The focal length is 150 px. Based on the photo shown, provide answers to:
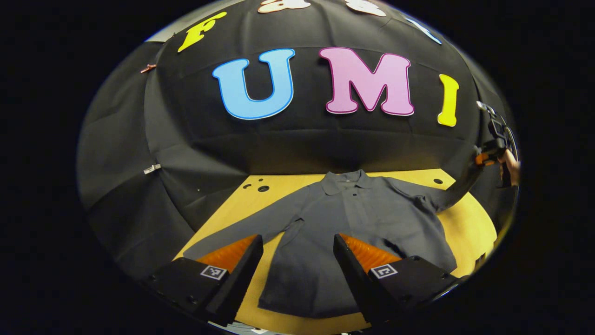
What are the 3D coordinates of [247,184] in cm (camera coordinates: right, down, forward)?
(-25.5, 8.0, 72.8)

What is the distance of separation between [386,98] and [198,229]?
3.825 ft

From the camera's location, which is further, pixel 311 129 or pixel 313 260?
pixel 311 129

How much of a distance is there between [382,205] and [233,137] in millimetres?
678

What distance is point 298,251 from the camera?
0.323 meters

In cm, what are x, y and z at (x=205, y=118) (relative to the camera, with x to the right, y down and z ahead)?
(-41.8, -26.8, 54.9)

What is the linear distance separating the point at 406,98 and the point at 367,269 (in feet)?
2.009

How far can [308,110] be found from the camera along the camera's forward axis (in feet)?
1.623

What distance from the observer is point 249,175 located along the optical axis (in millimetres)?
812

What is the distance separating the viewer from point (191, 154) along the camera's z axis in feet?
2.116

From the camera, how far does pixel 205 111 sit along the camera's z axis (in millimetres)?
525

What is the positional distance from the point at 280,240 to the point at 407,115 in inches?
26.03

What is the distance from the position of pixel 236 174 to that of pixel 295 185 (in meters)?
0.359

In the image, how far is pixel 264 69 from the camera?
1.340 ft

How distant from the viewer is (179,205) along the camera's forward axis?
59.8 centimetres

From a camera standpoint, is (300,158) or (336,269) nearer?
(336,269)

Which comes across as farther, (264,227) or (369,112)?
(369,112)

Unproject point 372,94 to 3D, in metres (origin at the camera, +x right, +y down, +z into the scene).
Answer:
(0.263, -0.302, 0.411)

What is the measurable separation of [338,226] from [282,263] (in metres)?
0.197

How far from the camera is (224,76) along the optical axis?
1.389ft

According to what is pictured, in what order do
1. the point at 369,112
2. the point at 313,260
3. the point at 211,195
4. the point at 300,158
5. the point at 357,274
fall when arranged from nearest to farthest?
the point at 357,274 < the point at 313,260 < the point at 369,112 < the point at 300,158 < the point at 211,195

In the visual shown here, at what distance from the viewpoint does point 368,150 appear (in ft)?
1.884

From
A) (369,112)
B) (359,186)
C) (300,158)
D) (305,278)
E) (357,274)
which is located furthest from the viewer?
(300,158)
